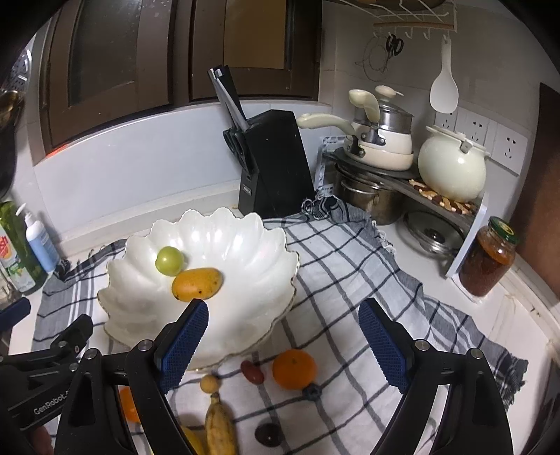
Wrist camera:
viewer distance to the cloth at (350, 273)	354 mm
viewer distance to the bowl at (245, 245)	359 mm
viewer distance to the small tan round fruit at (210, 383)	187 mm
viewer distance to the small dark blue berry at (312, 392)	190 mm
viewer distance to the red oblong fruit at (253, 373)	204 mm
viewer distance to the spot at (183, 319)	87 mm
